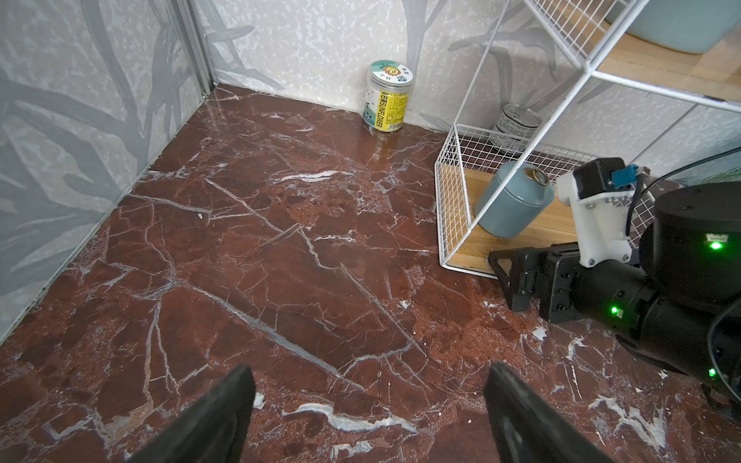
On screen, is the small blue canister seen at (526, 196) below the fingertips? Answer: no
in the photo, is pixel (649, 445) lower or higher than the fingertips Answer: lower
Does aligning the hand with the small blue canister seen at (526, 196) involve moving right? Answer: yes
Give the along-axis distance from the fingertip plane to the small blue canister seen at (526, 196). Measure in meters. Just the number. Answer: 0.232
